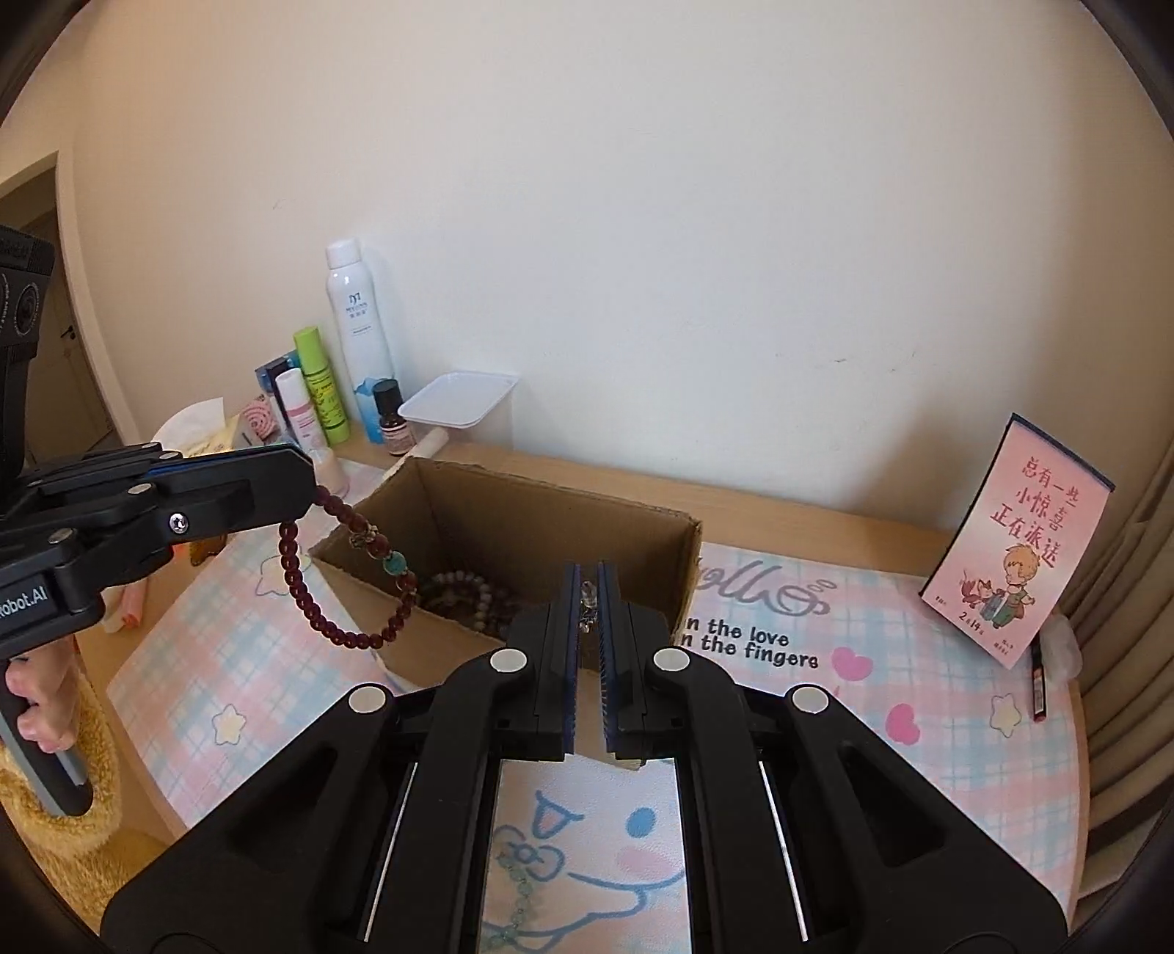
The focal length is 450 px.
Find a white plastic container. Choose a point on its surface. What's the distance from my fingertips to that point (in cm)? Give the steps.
Where the fingertips would meet: pixel (588, 589), depth: about 12.9 cm
White plastic container: pixel (467, 402), depth: about 38.9 cm
Ahead = object depth - fingertip depth = 38.9 - 12.9 = 26.0 cm
Right of the fingertips: about -10.5 cm
Down from the fingertips: about -9.2 cm
Total distance = sqrt(ahead^2 + right^2 + down^2) = sqrt(26.0^2 + (-10.5)^2 + (-9.2)^2) = 29.5 cm
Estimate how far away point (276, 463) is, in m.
0.091
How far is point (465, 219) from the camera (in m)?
0.342
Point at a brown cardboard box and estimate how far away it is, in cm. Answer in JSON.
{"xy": [507, 528], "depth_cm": 25.5}
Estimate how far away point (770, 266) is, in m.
0.288
